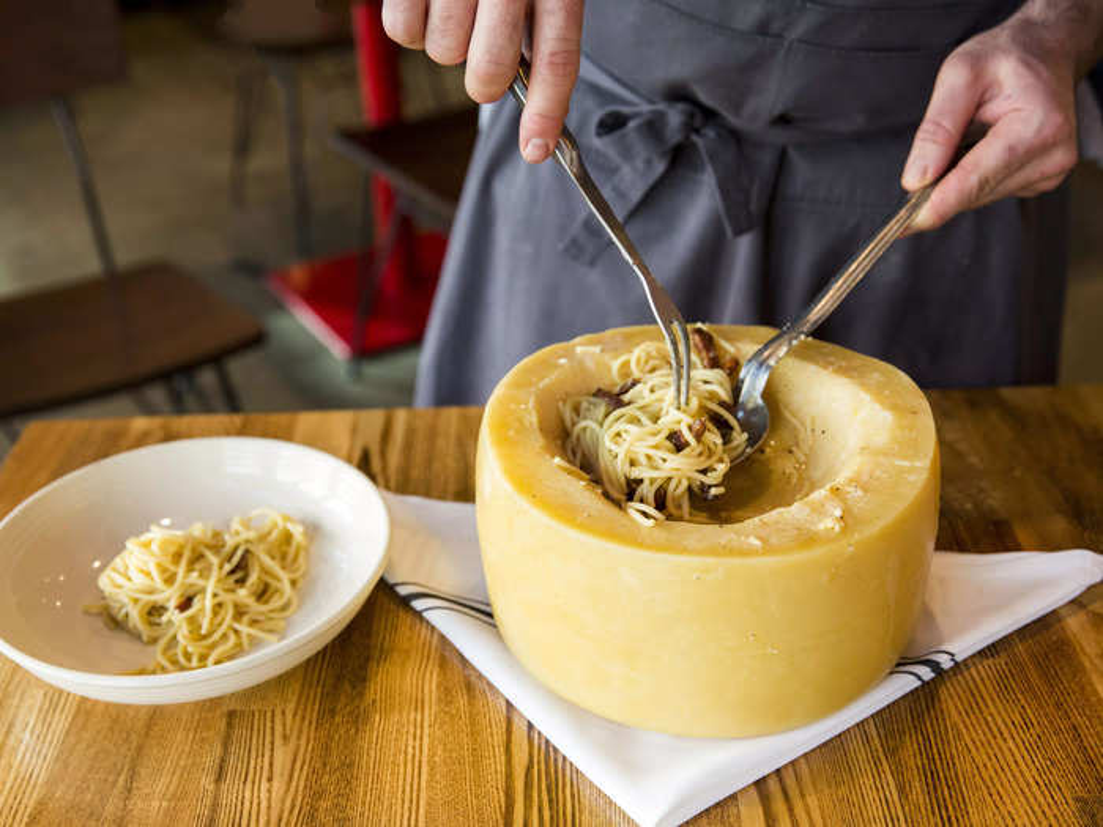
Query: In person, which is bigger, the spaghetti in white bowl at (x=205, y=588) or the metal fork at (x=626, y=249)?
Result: the metal fork
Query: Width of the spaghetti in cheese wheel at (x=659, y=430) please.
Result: 11.7 centimetres
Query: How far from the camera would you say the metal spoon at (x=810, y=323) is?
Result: 104.0 centimetres
